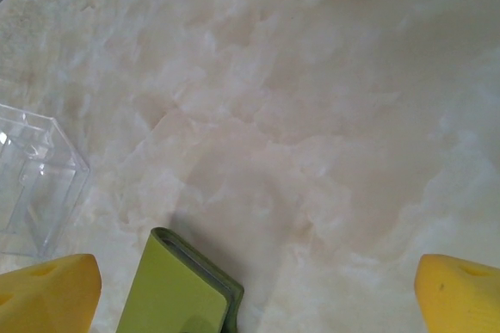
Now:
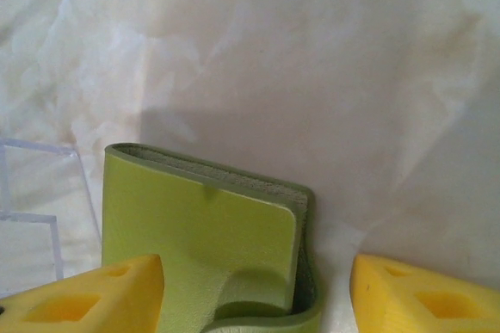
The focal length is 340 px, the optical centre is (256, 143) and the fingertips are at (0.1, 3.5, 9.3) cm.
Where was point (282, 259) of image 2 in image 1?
[217, 318]
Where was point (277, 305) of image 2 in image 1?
out of view
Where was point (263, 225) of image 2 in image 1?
[212, 299]
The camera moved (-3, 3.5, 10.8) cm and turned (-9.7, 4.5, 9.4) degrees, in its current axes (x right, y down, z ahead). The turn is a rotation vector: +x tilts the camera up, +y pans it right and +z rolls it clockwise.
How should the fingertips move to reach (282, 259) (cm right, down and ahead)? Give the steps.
Match in image 1: (217, 318)
Lens distortion: small
Without the rotation = (217, 318) rotated by (9.7, -4.5, -9.4) degrees = (216, 258)
Parallax in x = 216 − 282 = -66 px
Pixels from centre = 216 − 256 = -40 px
Depth = (focal length × move right − pixels from centre × move ahead) ÷ parallax = (340 × (-3) − (-40) × 10.8) ÷ (-66) = (-1020 − (-432)) ÷ (-66) = -588 ÷ (-66) = 8.9 cm
Right of the camera = (x − centre x) × depth ÷ focal length = (282 − 256) × 8.9 ÷ 340 = 0.7 cm
Down from the camera = (y − centre y) × depth ÷ focal length = (259 − 143) × 8.9 ÷ 340 = 3.0 cm
From the fingertips = (right, down, depth) − fingertips = (0.7, 3.0, 8.9) − (0.1, 3.5, 9.3) = (0.6, -0.5, -0.4) cm
Between the fingers? yes
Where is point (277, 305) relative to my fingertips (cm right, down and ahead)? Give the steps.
Match in image 1: out of view, so can't triangulate
Depth by eye ≈ 8.8 cm
Right of the camera = (x − centre x) × depth ÷ focal length = (277 − 256) × 8.8 ÷ 340 = 0.5 cm
Down from the camera = (y − centre y) × depth ÷ focal length = (305 − 143) × 8.8 ÷ 340 = 4.2 cm
From the fingertips = (right, down, depth) − fingertips = (0.5, 4.2, 8.8) − (0.1, 3.5, 9.3) = (0.4, 0.7, -0.5) cm
Between the fingers? yes
